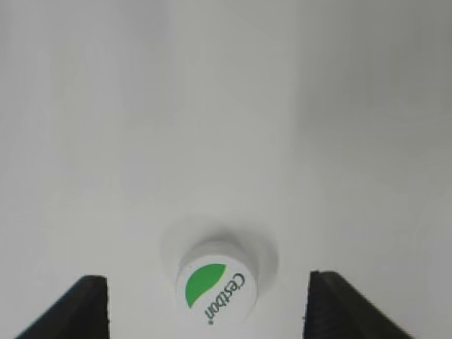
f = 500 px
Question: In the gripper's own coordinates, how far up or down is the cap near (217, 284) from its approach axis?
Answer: Down by 3.9 centimeters.

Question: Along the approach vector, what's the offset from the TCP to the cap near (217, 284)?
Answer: 7.1 centimeters.

